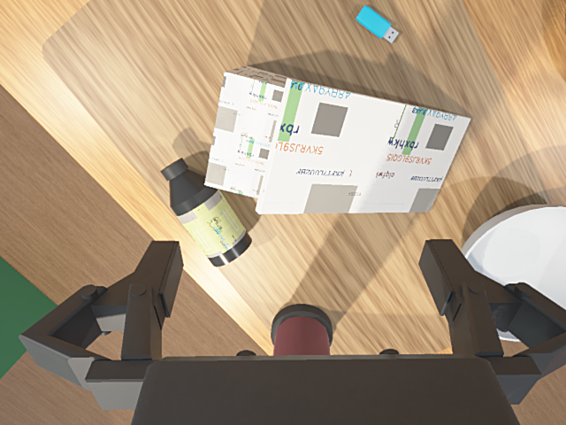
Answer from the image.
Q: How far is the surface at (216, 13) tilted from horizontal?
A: 0 degrees
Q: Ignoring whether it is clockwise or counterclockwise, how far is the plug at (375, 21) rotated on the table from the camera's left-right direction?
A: 33 degrees
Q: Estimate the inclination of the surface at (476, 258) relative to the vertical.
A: 76 degrees
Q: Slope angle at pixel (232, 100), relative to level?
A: 0 degrees
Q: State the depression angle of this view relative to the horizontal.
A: 67 degrees
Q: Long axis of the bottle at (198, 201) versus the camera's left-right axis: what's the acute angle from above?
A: 60 degrees
